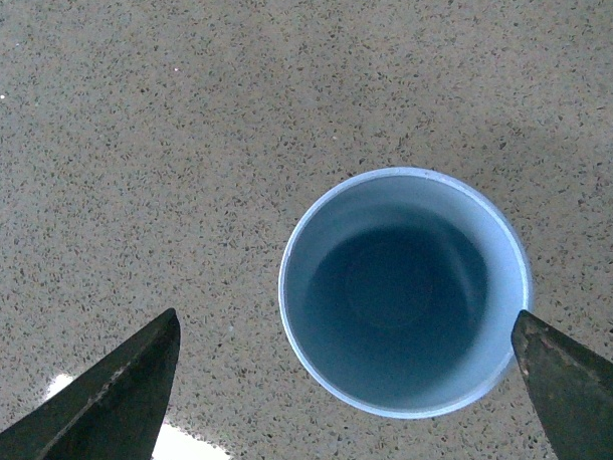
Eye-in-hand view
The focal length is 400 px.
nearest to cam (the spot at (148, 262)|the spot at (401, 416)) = The spot at (401, 416).
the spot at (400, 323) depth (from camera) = 8.7 inches.
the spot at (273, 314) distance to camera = 9.2 inches.
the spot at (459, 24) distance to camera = 9.7 inches.
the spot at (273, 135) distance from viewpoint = 9.9 inches.
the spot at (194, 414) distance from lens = 9.2 inches.
